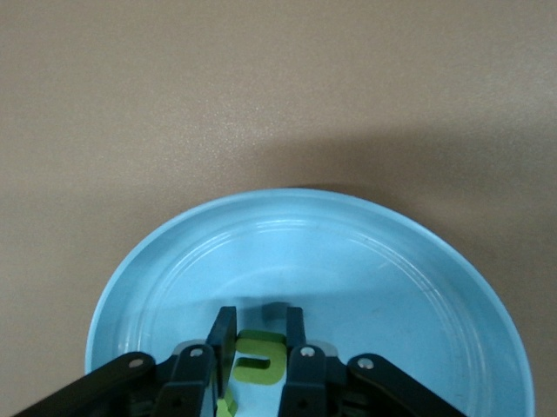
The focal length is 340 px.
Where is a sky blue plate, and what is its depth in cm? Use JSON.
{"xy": [379, 287], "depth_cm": 15.7}
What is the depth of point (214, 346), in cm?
12.6
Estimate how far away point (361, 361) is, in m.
0.110
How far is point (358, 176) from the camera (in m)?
0.155
